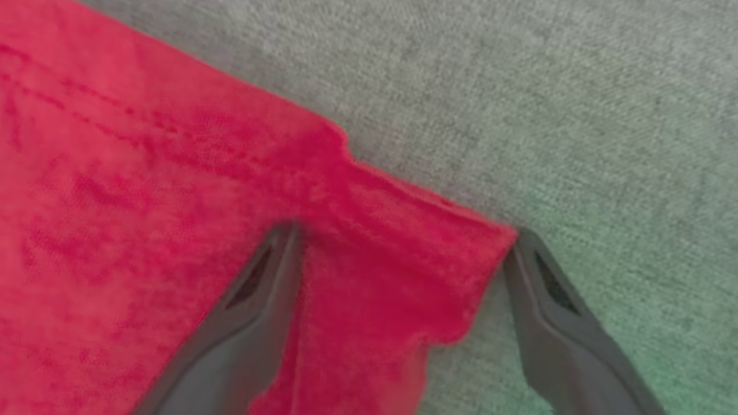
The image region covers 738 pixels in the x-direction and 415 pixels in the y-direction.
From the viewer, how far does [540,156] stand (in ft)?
0.340

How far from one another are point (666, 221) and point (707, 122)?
0.076 feet

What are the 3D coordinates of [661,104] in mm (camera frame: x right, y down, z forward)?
(61, -22, 104)

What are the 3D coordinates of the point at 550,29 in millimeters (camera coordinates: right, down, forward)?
(38, -37, 104)

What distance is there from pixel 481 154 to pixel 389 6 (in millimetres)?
36

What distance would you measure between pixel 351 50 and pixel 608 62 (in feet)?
0.178

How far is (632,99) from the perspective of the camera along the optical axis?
10.4 centimetres

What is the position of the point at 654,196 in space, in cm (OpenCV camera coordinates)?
(5.9, -0.2, 10.4)

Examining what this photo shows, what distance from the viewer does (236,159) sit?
9.6 centimetres

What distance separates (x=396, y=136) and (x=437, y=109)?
1.0 cm

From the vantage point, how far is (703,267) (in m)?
0.104

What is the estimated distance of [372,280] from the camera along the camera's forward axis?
98 millimetres

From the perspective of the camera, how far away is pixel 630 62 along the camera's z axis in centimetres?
10.4

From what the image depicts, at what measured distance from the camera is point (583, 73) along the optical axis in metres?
0.104

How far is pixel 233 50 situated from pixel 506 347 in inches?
3.13

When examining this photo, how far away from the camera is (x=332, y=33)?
0.341ft

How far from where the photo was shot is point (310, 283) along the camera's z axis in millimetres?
100

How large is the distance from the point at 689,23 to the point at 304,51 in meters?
0.083
